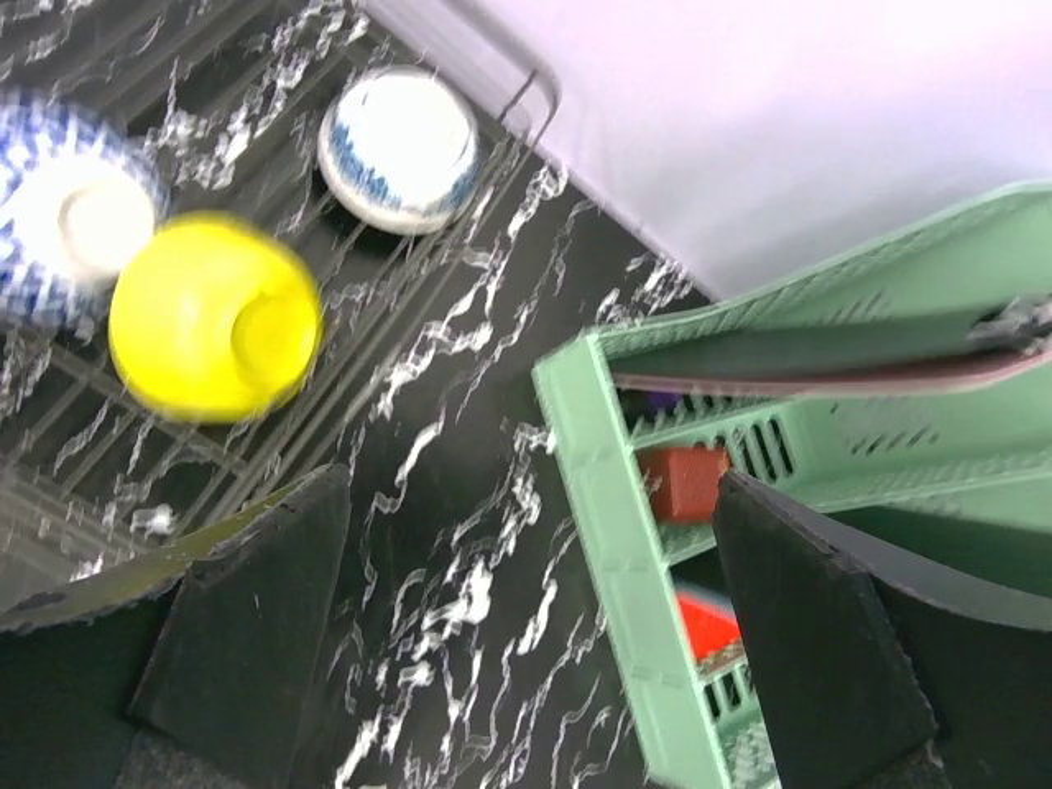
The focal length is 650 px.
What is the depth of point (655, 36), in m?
0.44
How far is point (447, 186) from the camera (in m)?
0.45
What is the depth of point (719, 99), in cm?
45.7
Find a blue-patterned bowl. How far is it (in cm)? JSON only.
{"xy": [83, 196], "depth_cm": 30.8}
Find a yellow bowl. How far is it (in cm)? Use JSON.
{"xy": [217, 304], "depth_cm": 31.7}
